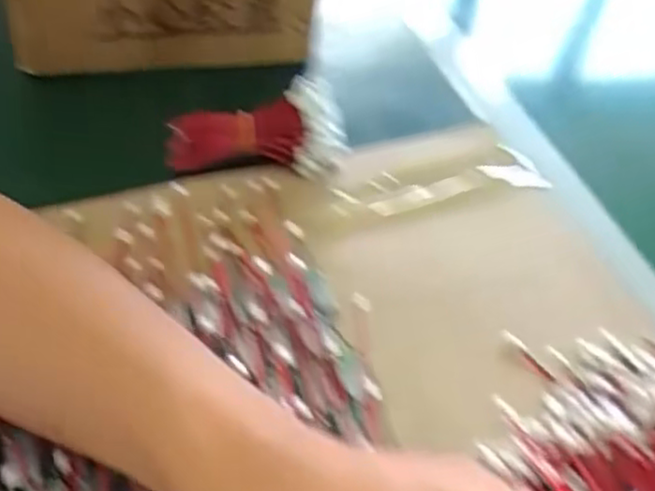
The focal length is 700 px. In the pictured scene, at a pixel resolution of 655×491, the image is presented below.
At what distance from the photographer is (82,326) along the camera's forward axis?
261mm

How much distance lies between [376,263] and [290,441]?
0.182 meters

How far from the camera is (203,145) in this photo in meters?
0.449

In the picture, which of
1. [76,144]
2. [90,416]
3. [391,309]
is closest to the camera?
[90,416]

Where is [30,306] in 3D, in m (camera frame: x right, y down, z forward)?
(-0.117, 0.024, 0.266)

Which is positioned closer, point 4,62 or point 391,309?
point 391,309

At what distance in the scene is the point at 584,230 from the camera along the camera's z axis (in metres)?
0.455

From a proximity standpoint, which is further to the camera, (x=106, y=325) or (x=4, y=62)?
(x=4, y=62)

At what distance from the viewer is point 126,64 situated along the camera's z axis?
0.505m

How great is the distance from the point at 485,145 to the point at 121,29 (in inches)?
10.63

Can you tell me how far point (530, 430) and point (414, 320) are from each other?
3.39 inches

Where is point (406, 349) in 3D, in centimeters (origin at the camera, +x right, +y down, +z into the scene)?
(4.2, 5.7, 39.3)

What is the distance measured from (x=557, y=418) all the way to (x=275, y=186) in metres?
0.211

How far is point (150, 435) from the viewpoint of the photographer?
253mm

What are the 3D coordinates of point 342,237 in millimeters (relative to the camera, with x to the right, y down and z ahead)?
(8, -5, 428)

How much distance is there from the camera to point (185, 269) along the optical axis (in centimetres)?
37.4

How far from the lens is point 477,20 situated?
139.4cm

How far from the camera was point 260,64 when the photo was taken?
1.742 feet

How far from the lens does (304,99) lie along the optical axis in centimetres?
43.4

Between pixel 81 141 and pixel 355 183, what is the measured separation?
22.4 cm

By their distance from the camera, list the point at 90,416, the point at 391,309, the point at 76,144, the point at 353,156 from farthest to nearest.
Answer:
the point at 76,144, the point at 353,156, the point at 391,309, the point at 90,416

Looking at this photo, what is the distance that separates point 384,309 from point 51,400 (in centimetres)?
19.7
